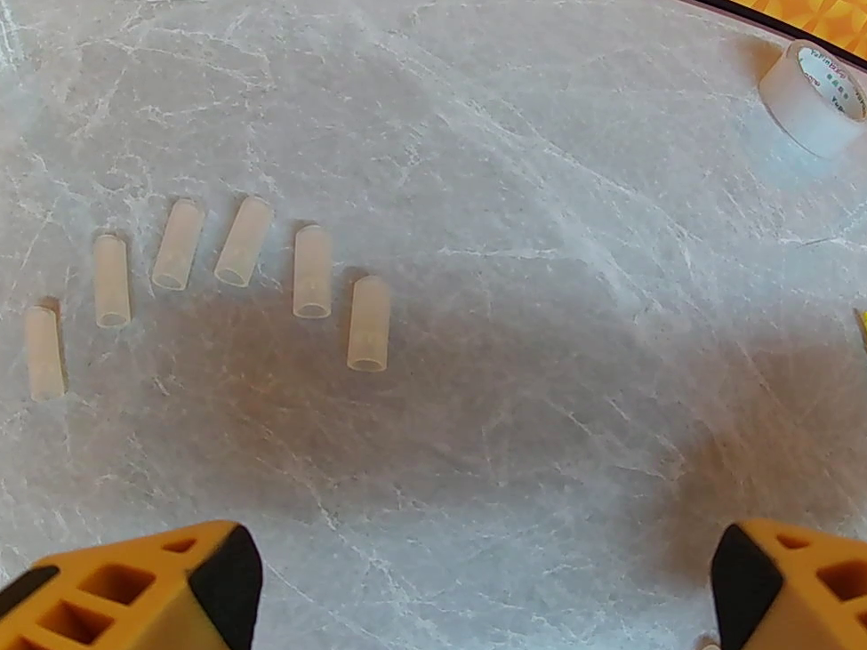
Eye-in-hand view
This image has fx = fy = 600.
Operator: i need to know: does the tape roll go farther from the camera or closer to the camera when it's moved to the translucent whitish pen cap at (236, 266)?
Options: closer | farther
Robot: closer
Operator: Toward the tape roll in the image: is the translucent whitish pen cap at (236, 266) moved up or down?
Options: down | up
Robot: up
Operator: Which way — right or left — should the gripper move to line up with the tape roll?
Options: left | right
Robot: right
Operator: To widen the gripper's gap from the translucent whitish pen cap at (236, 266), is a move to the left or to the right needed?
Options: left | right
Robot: right
